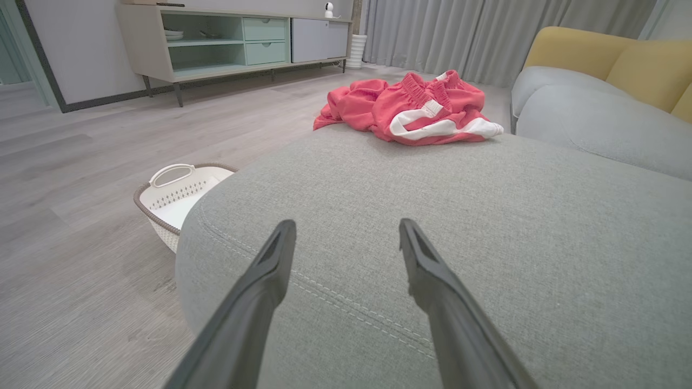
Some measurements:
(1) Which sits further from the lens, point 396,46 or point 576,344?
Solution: Point 396,46.
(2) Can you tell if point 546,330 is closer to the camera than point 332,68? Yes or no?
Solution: Yes.
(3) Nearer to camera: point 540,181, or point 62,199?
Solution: Point 540,181.
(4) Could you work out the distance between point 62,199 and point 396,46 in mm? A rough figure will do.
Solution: 3881 millimetres.
